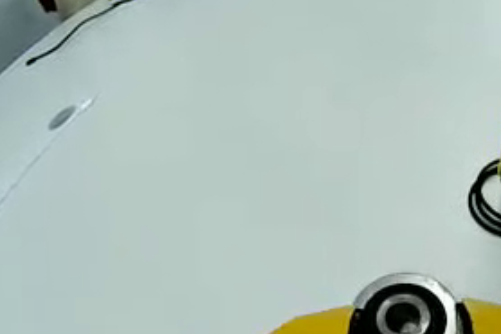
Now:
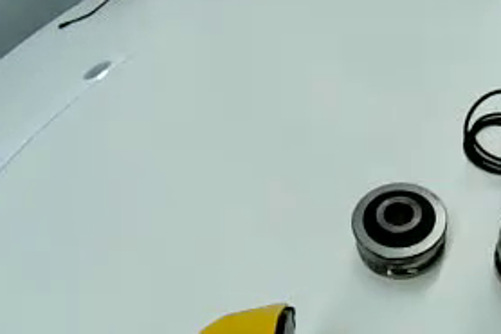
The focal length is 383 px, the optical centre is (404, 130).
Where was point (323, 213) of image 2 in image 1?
[315, 306]
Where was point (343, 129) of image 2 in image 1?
[327, 192]
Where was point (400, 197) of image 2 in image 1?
[404, 295]
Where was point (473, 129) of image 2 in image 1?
[477, 182]
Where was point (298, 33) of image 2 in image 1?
[269, 66]
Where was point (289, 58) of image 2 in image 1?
[261, 100]
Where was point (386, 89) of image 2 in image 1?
[373, 136]
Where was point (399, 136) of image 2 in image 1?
[393, 198]
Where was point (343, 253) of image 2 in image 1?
out of view
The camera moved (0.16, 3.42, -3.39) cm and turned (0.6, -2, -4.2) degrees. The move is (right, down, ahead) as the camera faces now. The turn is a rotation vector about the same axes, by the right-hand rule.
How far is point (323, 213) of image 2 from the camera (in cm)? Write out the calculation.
Match in image 1: (315, 306)
Lens distortion: too large to triangulate
Estimated depth: about 18.8 cm
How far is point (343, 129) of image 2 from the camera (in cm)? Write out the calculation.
Match in image 1: (327, 192)
Lens distortion: small
Corrected for the turn = (327, 192) rotated by (-0.6, 2, 4.2) degrees = (336, 190)
Disparity in y = 190 - 129 = 61 px
Pixels from centre = 190 - 130 = 60 px
Depth = (focal length * move down - pixels from centre * move ahead) / disparity = (383 * 3.42 - 60 * (-3.39)) / 61 = (1309.86 - (-203.4)) / 61 = 1513.26 / 61 = 24.8 cm
